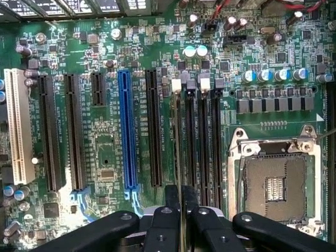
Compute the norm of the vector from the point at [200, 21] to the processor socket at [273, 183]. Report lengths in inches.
5.7 in
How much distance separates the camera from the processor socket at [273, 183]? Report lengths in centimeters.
20.5 cm
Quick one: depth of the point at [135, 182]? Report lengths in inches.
7.6 in
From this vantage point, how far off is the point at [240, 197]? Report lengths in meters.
0.205 m
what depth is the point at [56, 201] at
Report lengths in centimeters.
19.9 cm
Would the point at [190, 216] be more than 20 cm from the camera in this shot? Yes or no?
No
